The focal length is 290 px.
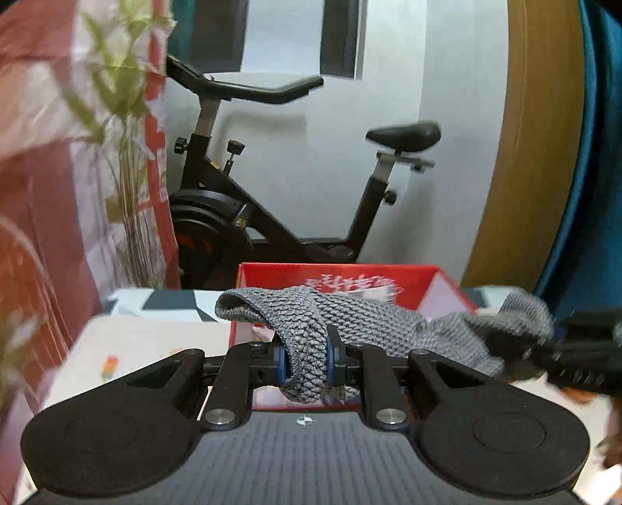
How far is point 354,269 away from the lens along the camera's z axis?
0.42m

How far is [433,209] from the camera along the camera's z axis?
1011mm

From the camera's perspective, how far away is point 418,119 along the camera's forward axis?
107.1cm

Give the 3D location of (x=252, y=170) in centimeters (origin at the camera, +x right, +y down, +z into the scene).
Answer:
(-21.4, -37.2, 112.9)

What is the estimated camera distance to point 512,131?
542mm

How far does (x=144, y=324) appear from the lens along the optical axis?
0.44m

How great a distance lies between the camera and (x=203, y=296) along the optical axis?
1.756 ft

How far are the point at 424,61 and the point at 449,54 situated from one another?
20.3cm

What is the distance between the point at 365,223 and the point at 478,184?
0.41 meters

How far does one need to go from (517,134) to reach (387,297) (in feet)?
1.82

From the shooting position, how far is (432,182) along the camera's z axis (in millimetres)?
1008

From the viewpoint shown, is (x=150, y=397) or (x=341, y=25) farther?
(x=341, y=25)

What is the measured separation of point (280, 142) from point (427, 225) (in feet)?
2.19

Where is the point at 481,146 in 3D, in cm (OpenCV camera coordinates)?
(51.7, -34.1, 69.0)

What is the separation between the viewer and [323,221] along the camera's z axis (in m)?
1.26

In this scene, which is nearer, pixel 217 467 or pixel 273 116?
pixel 217 467

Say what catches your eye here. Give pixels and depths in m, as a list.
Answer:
- grey knitted cloth [350, 319]: 0.152 m

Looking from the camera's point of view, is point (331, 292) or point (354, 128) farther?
point (354, 128)
